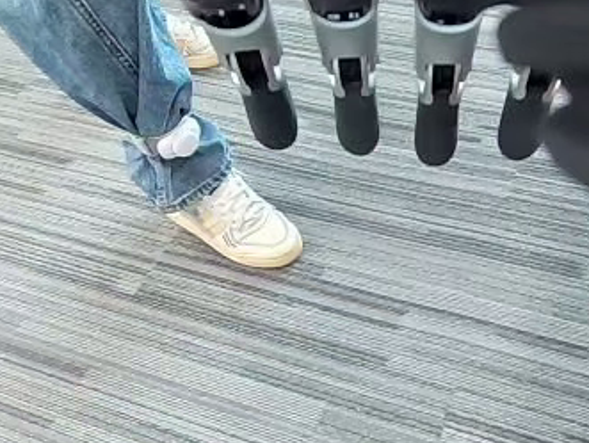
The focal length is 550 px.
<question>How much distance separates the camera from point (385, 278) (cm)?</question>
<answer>69.5 cm</answer>
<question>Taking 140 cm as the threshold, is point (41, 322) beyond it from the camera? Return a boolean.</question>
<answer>false</answer>
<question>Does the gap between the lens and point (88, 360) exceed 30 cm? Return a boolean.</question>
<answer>true</answer>
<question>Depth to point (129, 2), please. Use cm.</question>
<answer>56.0 cm</answer>
